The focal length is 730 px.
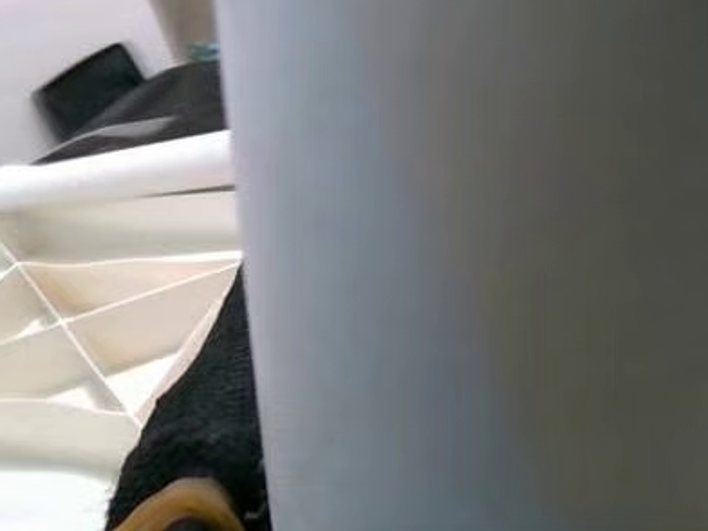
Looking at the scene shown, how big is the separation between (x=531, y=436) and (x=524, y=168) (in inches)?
0.88

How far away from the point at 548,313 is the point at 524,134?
0.044 feet

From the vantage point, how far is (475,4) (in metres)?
0.044

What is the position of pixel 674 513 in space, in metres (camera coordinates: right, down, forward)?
(0.027, 0.021, 0.061)

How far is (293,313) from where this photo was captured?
6.1cm

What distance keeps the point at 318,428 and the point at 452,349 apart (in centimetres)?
1.6

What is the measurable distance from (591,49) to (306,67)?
1.9 centimetres

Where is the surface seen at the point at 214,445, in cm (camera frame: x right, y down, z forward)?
(-1.4, 1.8, 7.5)

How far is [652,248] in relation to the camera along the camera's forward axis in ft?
0.162

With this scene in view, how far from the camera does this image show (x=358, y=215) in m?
0.053

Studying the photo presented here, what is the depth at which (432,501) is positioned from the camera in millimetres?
63

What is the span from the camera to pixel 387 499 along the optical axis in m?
0.064

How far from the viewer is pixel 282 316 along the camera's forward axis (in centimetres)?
6.2

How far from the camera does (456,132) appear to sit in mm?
48

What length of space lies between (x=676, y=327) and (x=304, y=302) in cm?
2.8

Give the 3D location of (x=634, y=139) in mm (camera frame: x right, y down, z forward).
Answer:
(18, -8, 46)

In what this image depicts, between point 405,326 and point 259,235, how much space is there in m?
0.015

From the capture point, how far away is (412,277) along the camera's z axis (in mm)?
54
